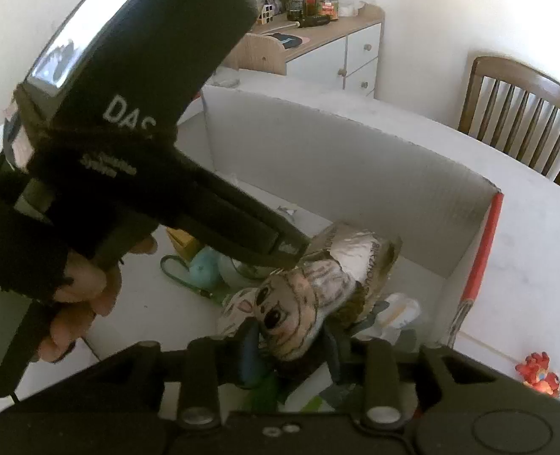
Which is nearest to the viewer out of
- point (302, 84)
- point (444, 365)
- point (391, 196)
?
point (444, 365)

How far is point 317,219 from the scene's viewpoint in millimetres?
297

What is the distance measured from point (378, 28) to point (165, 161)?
1.049 m

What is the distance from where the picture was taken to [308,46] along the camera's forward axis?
59.0 cm

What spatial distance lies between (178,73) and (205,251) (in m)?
0.185

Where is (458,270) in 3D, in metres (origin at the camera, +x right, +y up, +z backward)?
(0.127, -0.029, -0.197)

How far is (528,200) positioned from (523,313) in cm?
17.0

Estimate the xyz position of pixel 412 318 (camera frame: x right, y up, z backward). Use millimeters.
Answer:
(69, -47, -149)

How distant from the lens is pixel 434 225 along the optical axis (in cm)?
21.9

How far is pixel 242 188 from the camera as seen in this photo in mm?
334

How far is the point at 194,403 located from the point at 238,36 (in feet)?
0.326

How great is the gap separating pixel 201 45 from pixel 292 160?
0.659 feet

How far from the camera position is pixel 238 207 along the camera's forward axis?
107 millimetres

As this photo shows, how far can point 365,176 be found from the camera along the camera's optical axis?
23.7 cm

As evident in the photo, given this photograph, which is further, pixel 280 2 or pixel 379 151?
pixel 280 2

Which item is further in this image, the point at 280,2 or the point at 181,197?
the point at 280,2

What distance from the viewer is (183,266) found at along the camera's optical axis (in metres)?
0.268

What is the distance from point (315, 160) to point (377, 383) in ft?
0.706

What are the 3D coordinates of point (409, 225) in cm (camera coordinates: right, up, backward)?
(10.3, 0.2, -23.7)

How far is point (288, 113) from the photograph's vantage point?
0.246 meters

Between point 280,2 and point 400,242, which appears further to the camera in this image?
point 280,2

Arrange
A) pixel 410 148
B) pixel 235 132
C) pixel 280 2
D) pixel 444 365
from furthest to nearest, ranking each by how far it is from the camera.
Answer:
1. pixel 280 2
2. pixel 235 132
3. pixel 410 148
4. pixel 444 365

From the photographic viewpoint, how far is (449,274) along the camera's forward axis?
9.35 inches
